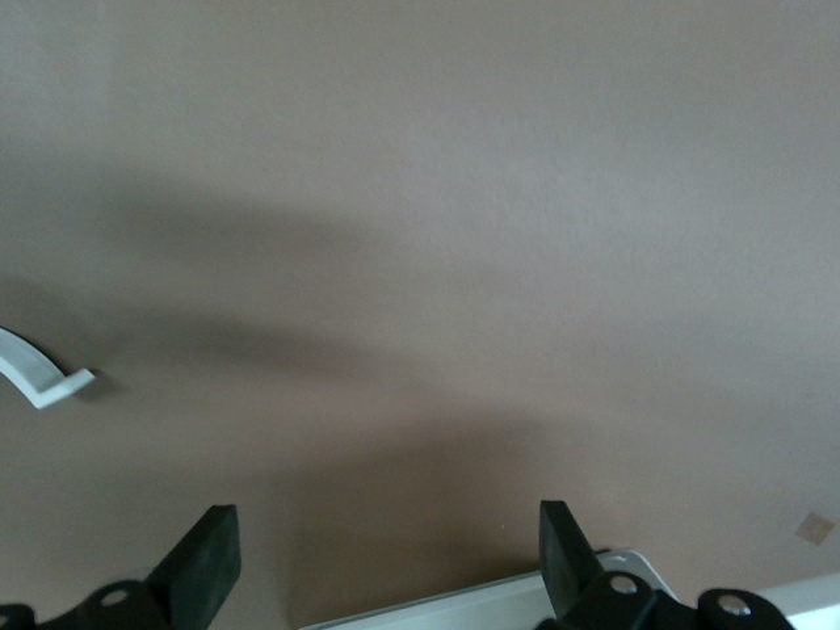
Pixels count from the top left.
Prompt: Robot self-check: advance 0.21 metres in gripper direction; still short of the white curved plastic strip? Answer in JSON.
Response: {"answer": false}

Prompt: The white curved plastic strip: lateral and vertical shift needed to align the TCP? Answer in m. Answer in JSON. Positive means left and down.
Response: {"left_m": 0.230, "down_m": -0.022}

